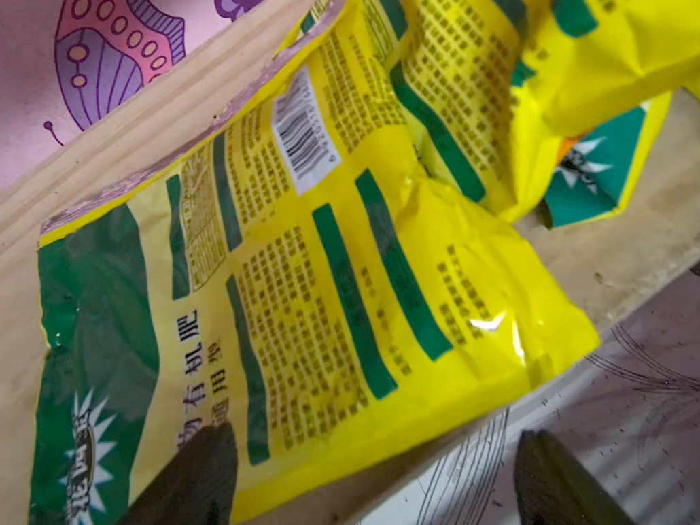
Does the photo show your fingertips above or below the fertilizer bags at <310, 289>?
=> Below.
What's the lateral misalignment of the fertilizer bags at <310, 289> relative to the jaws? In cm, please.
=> Left: 1.5 centimeters.
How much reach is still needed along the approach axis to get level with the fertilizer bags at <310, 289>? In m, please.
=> 0.024 meters.
